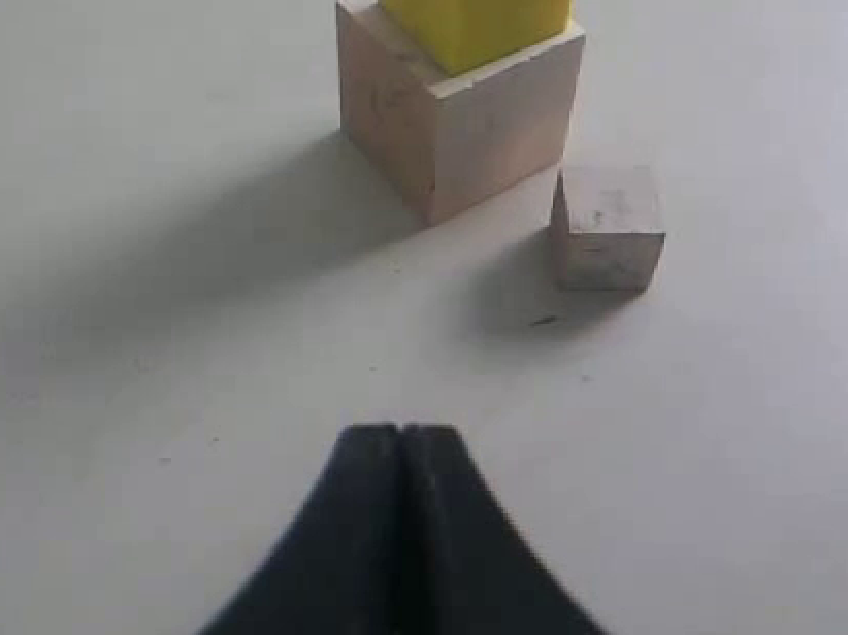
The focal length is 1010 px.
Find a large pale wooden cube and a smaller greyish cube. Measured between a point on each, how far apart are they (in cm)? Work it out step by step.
Large pale wooden cube: at (454, 141), depth ≈ 43.5 cm
Smaller greyish cube: at (605, 225), depth ≈ 42.1 cm
Difference in the image plane ≈ 7.2 cm
Depth difference = 43.5 − 42.1 = 1.4 cm
Straight-line distance = √(difference in the image plane² + depth difference²) = √(7.2² + 1.4²) = 7.3 cm
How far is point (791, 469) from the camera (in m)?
0.39
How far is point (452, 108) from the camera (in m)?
0.42
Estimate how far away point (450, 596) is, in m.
0.08
